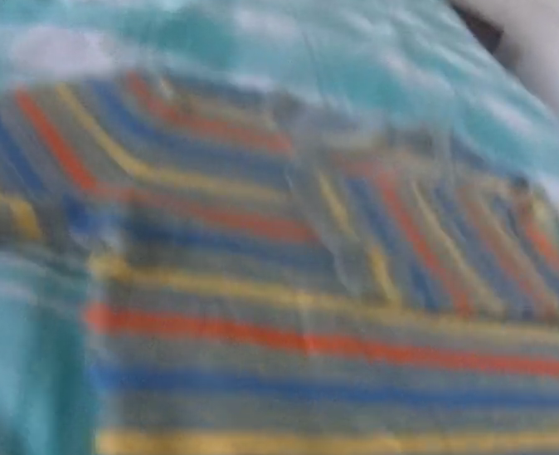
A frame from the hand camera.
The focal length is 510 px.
- the point at [89, 87] vs the point at [142, 370] closest: point at [142, 370]
- camera-nearest of the point at [453, 17] and the point at [448, 444]: point at [448, 444]
- viewer distance to the point at [95, 404] (inches): 7
- camera range to the point at [382, 134] (inches): 16
- the point at [337, 390] z distance from camera (inches): 8
